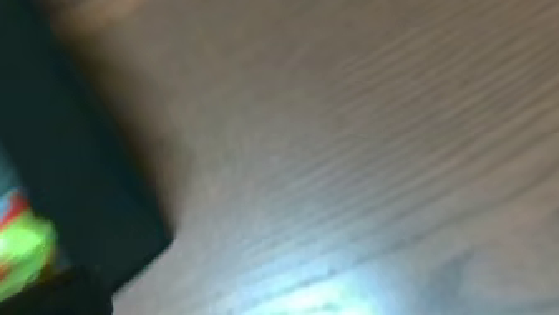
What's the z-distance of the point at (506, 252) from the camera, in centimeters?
26.1 cm from the camera.
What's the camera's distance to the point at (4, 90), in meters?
The depth is 0.230 m.
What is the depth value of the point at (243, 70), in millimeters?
Depth: 270 mm.
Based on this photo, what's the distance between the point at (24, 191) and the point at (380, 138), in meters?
About 0.152 m.
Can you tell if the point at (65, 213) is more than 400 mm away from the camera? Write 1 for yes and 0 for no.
0
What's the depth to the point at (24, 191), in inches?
8.3 in.
